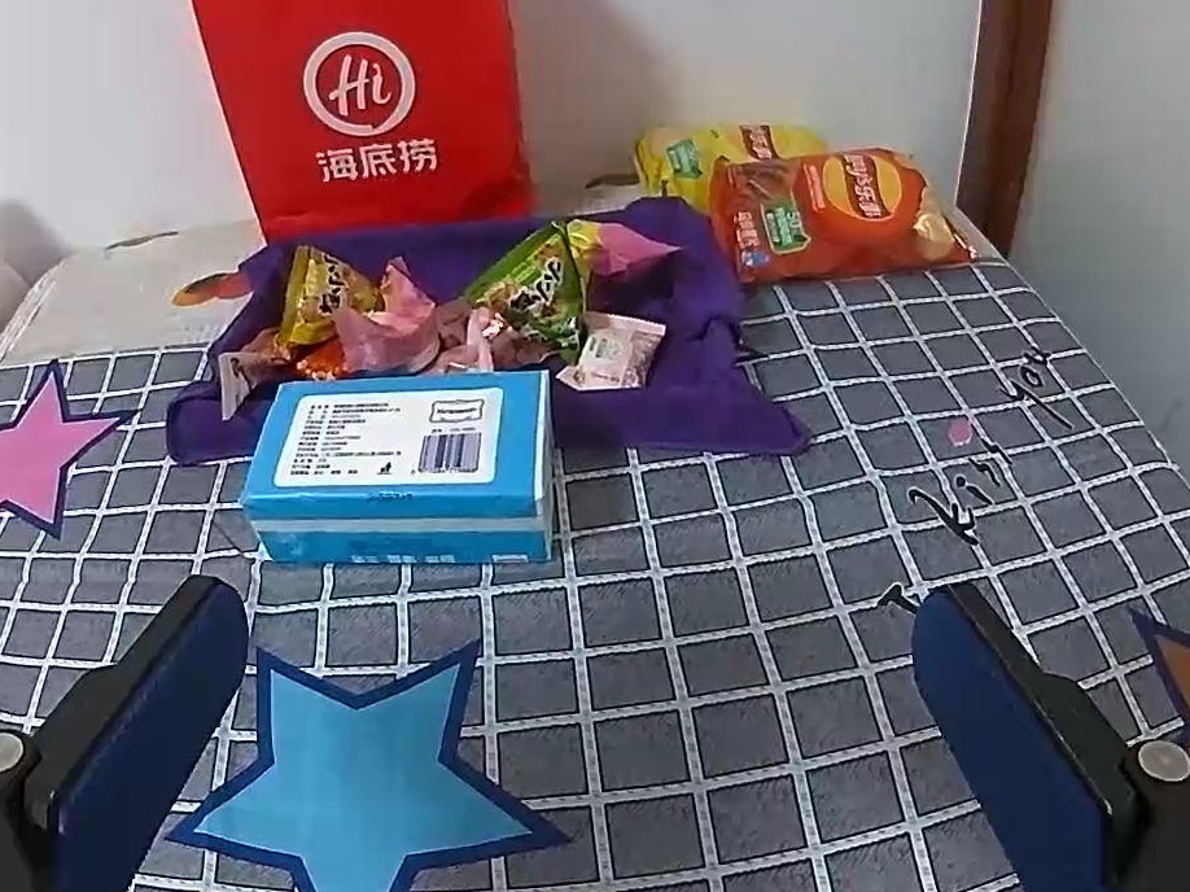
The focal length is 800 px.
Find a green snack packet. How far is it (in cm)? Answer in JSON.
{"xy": [533, 287], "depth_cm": 47.6}
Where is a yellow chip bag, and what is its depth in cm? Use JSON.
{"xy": [677, 164], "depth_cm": 62.9}
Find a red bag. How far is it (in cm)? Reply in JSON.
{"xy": [359, 40], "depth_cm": 52.0}
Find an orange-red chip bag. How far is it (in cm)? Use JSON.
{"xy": [849, 210], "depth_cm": 56.1}
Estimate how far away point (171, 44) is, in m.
0.61
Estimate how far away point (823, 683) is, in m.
0.32
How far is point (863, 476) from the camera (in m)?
0.42
